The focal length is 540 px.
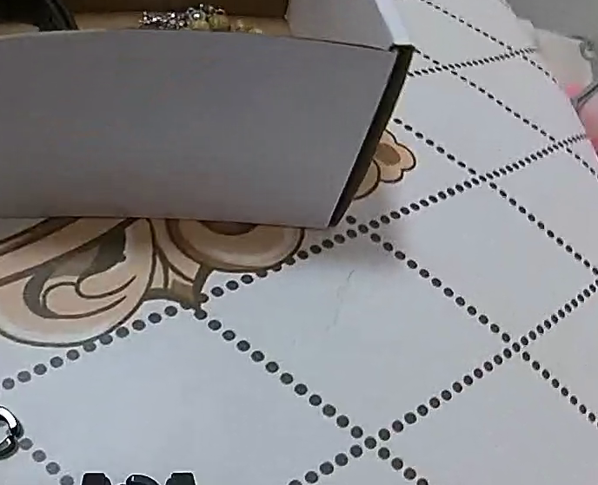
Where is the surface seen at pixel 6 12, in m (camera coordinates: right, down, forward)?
(-0.115, -0.107, 0.194)

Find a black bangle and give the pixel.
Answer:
[0,8]

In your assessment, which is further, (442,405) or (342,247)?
(342,247)

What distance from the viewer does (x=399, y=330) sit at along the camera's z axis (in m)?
0.155

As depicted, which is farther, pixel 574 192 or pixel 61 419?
pixel 574 192

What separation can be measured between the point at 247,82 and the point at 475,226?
0.342 feet

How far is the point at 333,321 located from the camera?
0.151m

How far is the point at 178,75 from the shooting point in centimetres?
11.2

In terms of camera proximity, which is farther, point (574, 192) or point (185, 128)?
point (574, 192)

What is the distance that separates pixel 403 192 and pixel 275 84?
8.0 centimetres

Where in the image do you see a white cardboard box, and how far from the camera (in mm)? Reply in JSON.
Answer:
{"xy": [72, 129], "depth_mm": 122}

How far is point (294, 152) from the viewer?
138 millimetres

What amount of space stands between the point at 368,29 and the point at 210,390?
0.101 metres

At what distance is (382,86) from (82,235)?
94mm

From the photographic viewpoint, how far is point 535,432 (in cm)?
14.9

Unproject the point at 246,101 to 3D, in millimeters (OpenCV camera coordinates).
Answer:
(-11, -33, 122)

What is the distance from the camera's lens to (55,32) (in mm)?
97

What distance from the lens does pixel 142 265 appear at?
147mm

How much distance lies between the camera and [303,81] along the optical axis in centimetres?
11.8
